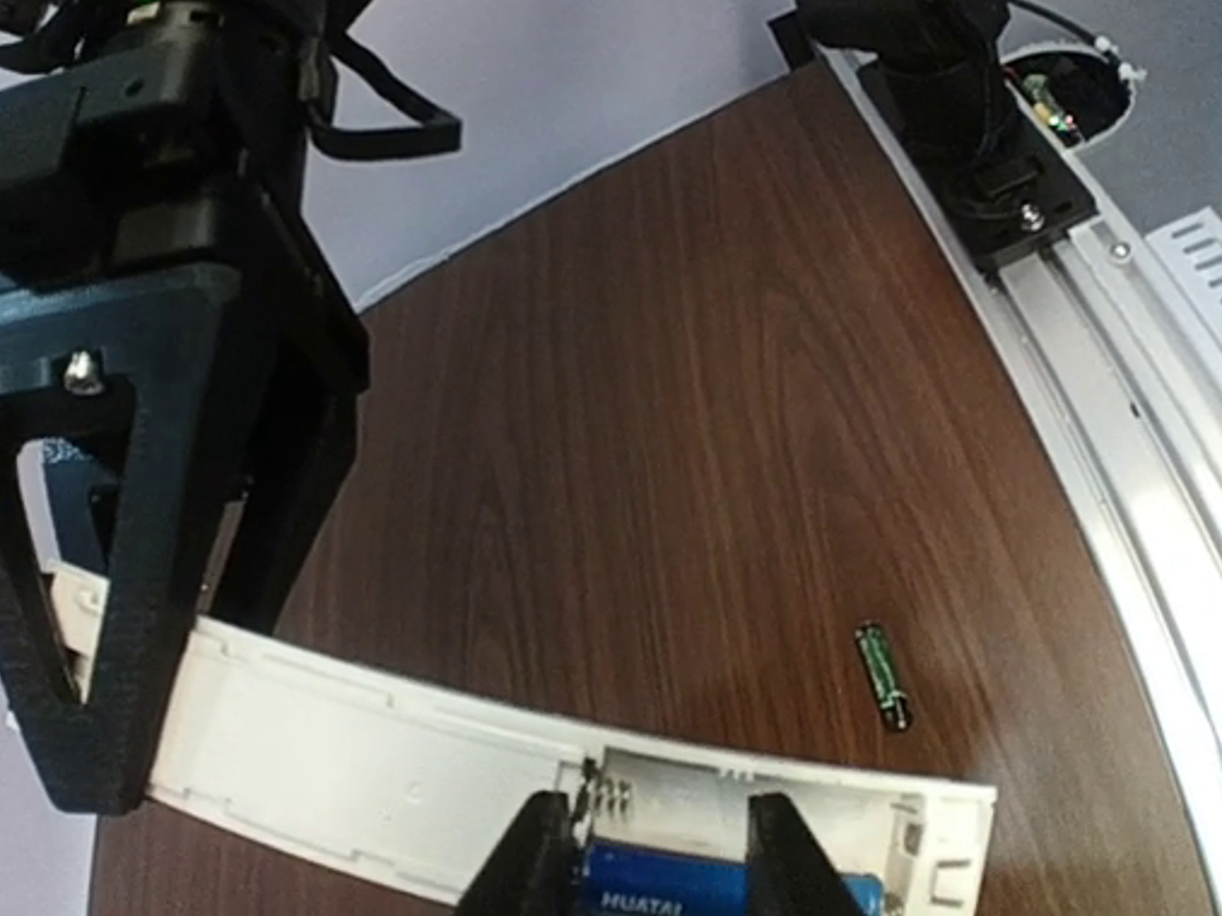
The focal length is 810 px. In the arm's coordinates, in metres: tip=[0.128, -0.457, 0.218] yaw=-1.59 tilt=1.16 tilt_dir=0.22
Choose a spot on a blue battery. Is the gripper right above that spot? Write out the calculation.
Blue battery: pixel (632, 888)
Where the gripper would land: (683, 834)
Error right in the image ≈ -0.005 m
Error up in the image ≈ -0.007 m
Image right, in the arm's axes = (cos(yaw), sin(yaw)) = (cos(-1.59), sin(-1.59)) = (-0.019, -1.000)
Image up, in the arm's axes = (-sin(yaw), cos(yaw)) = (1.000, -0.019)
Move = error right * image right + error up * image up = -0.005 * (-0.019, -1.000) + (-0.007) * (1.000, -0.019) = (-0.007, 0.005) m
Goal = tip + move = (0.128, -0.457) + (-0.007, 0.005) = (0.121, -0.452) m
Length of the move = sqrt((-0.007)^2 + 0.005^2) = 0.009 m
Lined up (within 0.02 m)? 0.009 < 0.02, so yes
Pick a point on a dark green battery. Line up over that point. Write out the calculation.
Dark green battery: pixel (873, 647)
Where the gripper would land: (683, 834)
Error right in the image ≈ -0.016 m (measured in the arm's xy plane; from this camera angle, the point appears right of the landing spot)
Error up in the image ≈ 0.095 m
Image right, in the arm's axes = (cos(yaw), sin(yaw)) = (cos(-1.59), sin(-1.59)) = (-0.019, -1.000)
Image up, in the arm's axes = (-sin(yaw), cos(yaw)) = (1.000, -0.019)
Move = error right * image right + error up * image up = -0.016 * (-0.019, -1.000) + 0.095 * (1.000, -0.019) = (0.095, 0.014) m
Goal = tip + move = (0.128, -0.457) + (0.095, 0.014) = (0.223, -0.443) m
Length of the move = sqrt(0.095^2 + 0.014^2) = 0.096 m
Lined up to begin with (within 0.02 m)? 0.096 >= 0.02, so no
